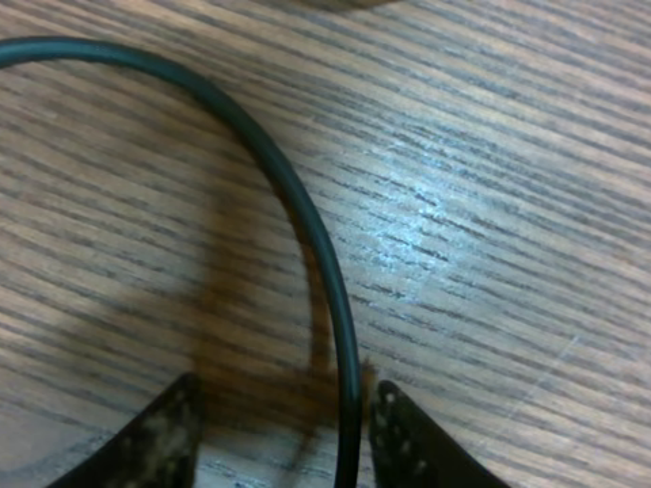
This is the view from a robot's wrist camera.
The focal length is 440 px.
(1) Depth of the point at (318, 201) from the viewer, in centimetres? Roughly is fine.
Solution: 10 cm
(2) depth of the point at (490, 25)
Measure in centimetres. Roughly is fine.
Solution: 10 cm
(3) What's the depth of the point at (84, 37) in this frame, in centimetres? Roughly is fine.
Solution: 9 cm
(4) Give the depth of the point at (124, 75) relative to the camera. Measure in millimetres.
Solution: 95 mm
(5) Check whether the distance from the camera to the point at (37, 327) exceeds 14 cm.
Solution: no
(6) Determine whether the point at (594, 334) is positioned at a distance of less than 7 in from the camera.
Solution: yes
